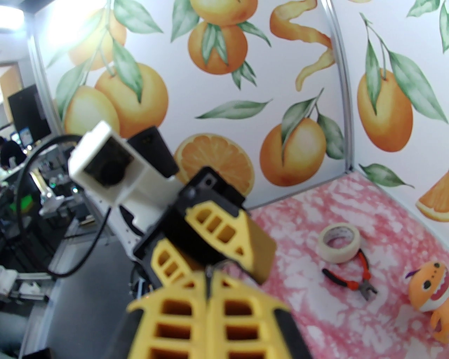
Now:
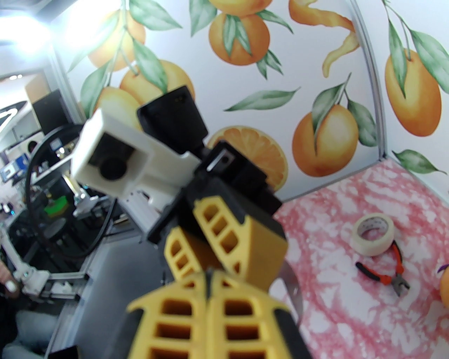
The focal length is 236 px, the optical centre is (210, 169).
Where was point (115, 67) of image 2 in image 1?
[92, 67]
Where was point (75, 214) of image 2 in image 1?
[41, 213]
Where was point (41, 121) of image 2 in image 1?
[14, 116]
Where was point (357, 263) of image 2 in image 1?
[323, 270]
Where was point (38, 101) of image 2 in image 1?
[13, 95]
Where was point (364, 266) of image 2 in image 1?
[331, 273]
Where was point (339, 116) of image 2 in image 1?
[308, 129]
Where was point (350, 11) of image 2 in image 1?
[330, 28]
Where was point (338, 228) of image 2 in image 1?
[303, 236]
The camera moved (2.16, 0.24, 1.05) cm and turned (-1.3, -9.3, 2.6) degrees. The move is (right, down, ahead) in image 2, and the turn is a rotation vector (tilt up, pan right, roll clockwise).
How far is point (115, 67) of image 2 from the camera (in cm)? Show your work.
Same point in image 1: (92, 67)
Lens distortion: too large to triangulate
Depth ≈ 64.7 cm
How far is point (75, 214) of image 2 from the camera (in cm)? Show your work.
Same point in image 1: (41, 213)
Lens distortion: too large to triangulate
Depth ≈ 127.6 cm
